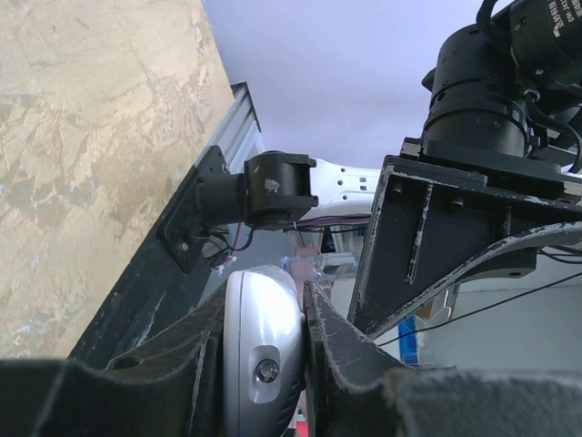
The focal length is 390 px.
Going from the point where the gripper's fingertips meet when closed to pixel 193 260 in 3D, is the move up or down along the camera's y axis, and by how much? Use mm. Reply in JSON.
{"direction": "down", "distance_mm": 26}

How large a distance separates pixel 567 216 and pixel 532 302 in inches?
122.11

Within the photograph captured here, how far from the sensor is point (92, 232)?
13.07 inches

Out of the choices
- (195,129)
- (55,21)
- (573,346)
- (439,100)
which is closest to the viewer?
(439,100)

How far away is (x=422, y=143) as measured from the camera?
0.639ft

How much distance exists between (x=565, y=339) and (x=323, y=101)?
274.8cm

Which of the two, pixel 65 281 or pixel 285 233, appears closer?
pixel 65 281

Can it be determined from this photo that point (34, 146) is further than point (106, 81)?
No

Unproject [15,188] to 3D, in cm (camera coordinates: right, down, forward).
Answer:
(-19.0, -2.0, 26.8)

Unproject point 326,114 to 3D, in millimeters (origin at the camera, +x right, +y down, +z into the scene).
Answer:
(67, -193, 724)

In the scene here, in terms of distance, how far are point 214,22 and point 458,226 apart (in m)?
0.600

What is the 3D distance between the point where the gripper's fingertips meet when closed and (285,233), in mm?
721

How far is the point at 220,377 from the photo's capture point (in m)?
0.091

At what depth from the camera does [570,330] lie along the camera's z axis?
8.427 ft

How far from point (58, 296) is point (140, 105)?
0.216m

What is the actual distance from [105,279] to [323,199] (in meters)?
0.241

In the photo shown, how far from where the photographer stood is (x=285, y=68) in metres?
0.682

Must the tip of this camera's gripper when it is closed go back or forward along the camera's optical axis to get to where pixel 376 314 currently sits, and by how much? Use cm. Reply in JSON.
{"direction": "forward", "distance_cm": 3.4}

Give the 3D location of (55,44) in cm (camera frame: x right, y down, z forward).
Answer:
(-18.9, -13.9, 31.3)

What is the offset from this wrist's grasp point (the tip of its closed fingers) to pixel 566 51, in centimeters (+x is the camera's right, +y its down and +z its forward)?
(14.4, -10.9, 4.4)

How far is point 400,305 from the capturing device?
0.599 ft

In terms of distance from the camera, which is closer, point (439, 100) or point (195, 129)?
point (439, 100)

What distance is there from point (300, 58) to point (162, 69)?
283 millimetres

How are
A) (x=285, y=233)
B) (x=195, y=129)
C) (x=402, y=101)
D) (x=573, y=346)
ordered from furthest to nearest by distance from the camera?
(x=573, y=346) > (x=285, y=233) > (x=402, y=101) > (x=195, y=129)

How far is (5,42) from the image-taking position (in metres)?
0.272

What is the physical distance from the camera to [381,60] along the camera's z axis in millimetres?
649

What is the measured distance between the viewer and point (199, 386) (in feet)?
0.232
